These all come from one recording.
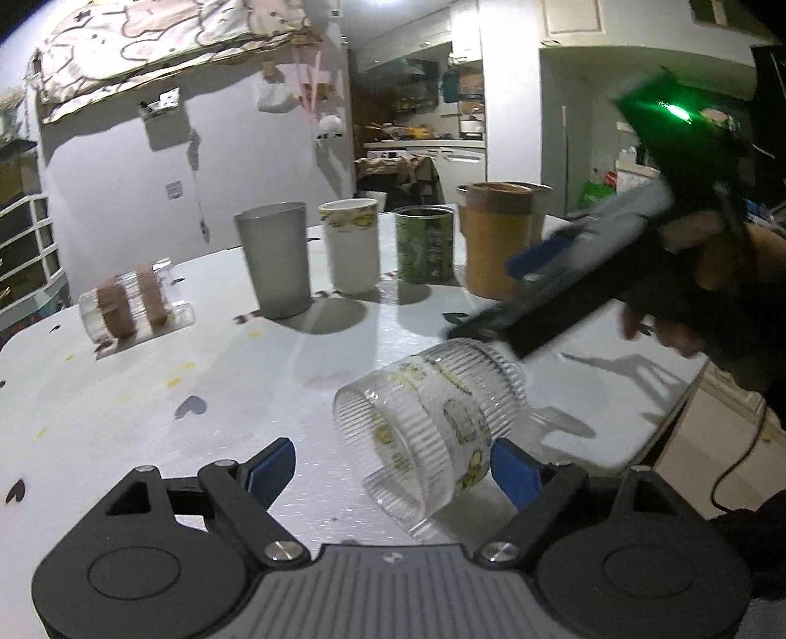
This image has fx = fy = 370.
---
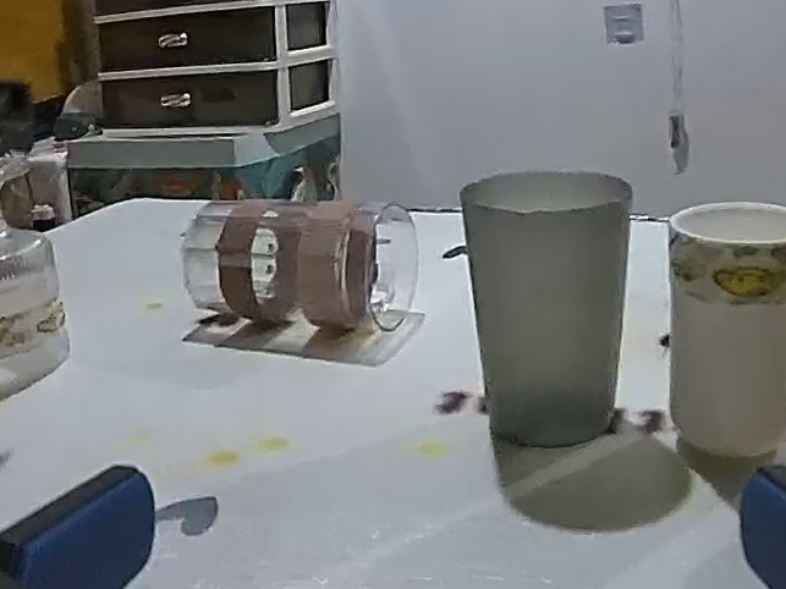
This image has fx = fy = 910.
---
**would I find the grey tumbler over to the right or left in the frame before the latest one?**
Left.

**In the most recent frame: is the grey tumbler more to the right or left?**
Right.

